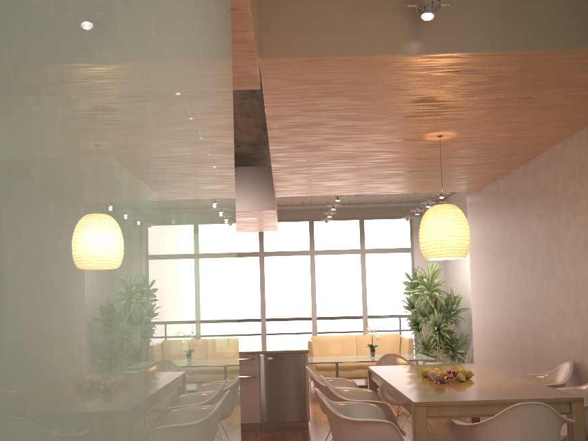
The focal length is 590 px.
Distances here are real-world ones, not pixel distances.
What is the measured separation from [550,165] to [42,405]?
5876 mm

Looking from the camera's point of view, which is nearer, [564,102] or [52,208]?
[52,208]

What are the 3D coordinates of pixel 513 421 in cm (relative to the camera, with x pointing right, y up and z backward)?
(120, -110, -318)

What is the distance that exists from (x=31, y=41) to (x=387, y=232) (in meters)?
11.9

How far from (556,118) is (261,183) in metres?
3.84

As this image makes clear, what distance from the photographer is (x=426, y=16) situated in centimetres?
325

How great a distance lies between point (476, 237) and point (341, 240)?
4506 millimetres

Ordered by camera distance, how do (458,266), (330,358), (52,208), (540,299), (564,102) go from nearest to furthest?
1. (52,208)
2. (564,102)
3. (540,299)
4. (330,358)
5. (458,266)

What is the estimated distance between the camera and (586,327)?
16.0 ft

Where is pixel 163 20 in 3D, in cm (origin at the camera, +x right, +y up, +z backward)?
(-13, 20, -60)

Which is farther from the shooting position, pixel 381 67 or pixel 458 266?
pixel 458 266

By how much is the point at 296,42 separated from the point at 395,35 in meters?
0.55

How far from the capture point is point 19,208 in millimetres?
254

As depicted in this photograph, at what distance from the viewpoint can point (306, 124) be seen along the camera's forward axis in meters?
4.61

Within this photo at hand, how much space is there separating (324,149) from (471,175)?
2.16m

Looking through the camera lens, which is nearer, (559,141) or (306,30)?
(306,30)

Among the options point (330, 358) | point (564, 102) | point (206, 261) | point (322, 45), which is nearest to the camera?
point (206, 261)

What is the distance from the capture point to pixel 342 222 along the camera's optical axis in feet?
39.4

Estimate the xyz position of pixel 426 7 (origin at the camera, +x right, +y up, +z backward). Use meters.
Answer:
(0.70, 1.12, -3.26)

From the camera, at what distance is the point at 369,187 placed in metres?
7.20

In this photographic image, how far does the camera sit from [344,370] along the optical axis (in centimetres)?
979

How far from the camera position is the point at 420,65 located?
11.6 ft

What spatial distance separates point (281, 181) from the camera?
669cm
